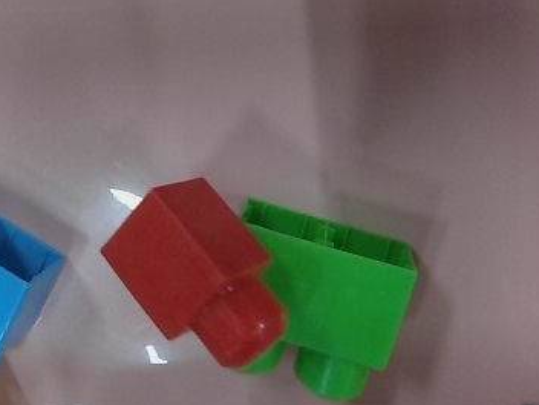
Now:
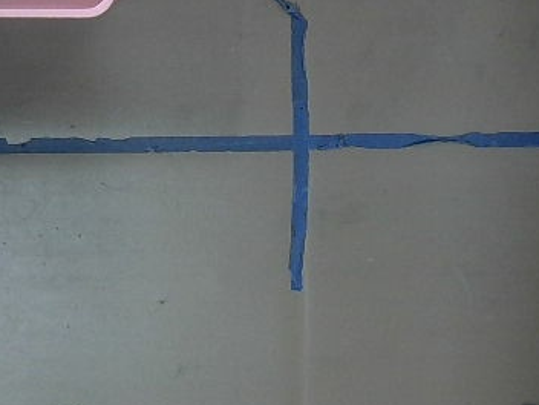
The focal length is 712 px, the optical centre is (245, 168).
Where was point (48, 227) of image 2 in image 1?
out of view
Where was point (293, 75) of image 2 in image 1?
out of view
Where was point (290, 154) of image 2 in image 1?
out of view
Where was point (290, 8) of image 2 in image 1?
out of view
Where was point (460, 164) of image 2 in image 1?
out of view
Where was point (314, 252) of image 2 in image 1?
out of view
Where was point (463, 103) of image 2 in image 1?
out of view
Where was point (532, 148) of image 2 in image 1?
out of view
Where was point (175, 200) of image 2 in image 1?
out of view
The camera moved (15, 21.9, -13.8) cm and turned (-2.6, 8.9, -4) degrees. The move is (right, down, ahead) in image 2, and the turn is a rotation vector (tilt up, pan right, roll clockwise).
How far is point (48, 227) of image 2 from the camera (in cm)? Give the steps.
Same point in image 1: out of view, so can't triangulate
Estimated depth: about 47.5 cm
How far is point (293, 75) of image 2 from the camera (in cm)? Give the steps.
Same point in image 1: out of view, so can't triangulate
Estimated depth: about 44.9 cm
